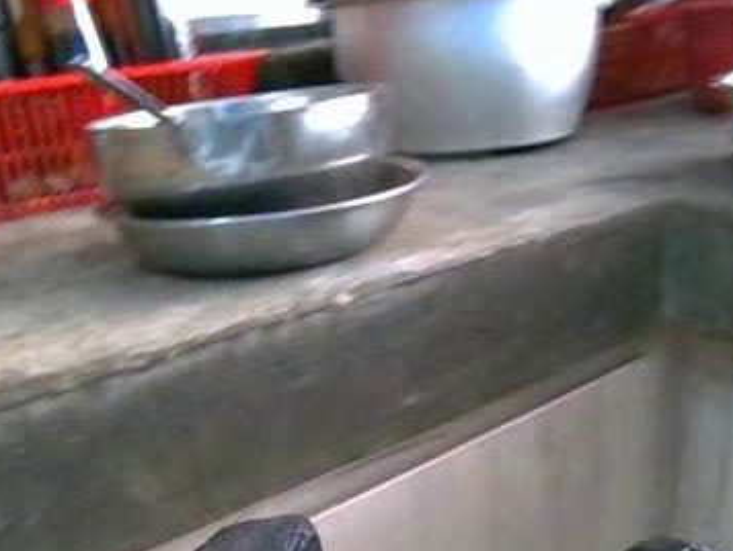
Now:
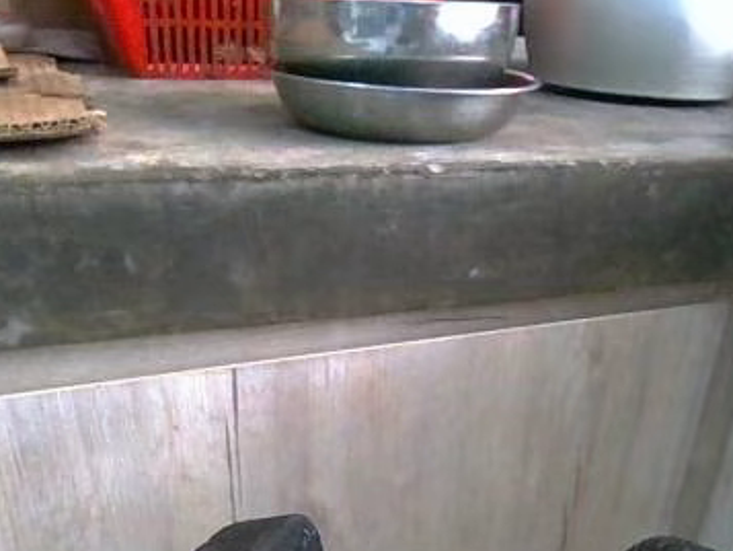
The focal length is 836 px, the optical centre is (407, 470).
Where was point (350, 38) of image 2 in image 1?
[200, 163]
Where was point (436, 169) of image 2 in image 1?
[345, 299]
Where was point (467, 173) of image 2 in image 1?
[379, 295]
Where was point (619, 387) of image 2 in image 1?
[574, 472]
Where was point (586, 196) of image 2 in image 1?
[508, 285]
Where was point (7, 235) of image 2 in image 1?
out of view
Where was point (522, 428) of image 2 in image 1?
[488, 548]
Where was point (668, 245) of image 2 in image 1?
[595, 312]
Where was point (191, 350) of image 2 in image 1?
out of view
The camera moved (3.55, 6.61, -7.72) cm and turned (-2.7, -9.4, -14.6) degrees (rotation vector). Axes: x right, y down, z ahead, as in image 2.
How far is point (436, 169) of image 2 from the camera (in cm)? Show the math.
Match in image 1: (345, 299)
Lens distortion: small
With the camera's turn undone = (345, 299) rotated by (2.7, 9.4, 14.6) degrees = (532, 264)
Parallax in x = 532 - 436 = 96 px
Pixels from centre = 532 - 407 = 125 px
Depth = (focal length * move right - pixels from centre * move ahead) / parallax = (836 * 3.55 - 125 * (-7.72)) / 96 = (2967.8 - (-965)) / 96 = 3932.8 / 96 = 41.0 cm
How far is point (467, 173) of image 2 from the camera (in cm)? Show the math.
Match in image 1: (379, 295)
Lens distortion: small
With the camera's turn undone = (379, 295) rotated by (2.7, 9.4, 14.6) degrees = (567, 268)
Parallax in x = 567 - 467 = 100 px
Pixels from centre = 567 - 407 = 160 px
Depth = (focal length * move right - pixels from centre * move ahead) / parallax = (836 * 3.55 - 160 * (-7.72)) / 100 = (2967.8 - (-1235.2)) / 100 = 4203 / 100 = 42.0 cm
